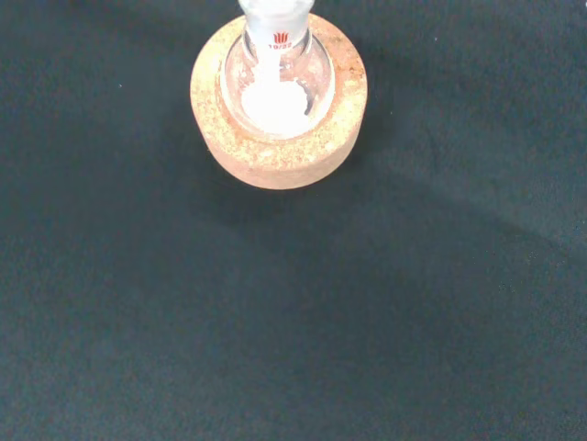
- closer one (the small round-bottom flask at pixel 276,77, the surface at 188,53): The small round-bottom flask at pixel 276,77.
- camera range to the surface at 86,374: 244 millimeters.
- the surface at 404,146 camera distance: 272 millimeters.
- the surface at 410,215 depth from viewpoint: 263 millimeters.
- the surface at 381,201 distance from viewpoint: 265 millimeters.
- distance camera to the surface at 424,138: 273 millimeters.
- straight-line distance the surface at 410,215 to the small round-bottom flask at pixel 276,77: 91 millimeters.
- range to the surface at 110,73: 279 millimeters.
